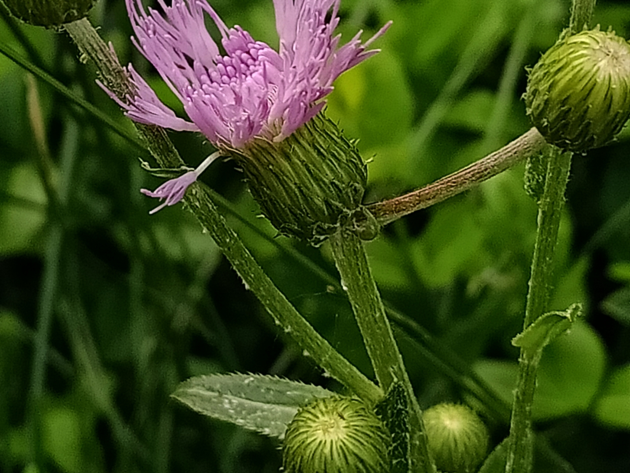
Sanity check: how long is the plant stem @ (224,231) really? Measure in cm. Round it. Spell it out.
five centimetres
How far is the pink floret from where the picture was taken? Measure in cm. Round it. Spell it out.
twenty centimetres
4 centimetres of clearance, enough for the green flower bud @ (308,181)? True or false?
true
What depth does the camera see the hairy stem @ (458,180) at? Measure in cm. Round it. Spell it out.
nineteen centimetres
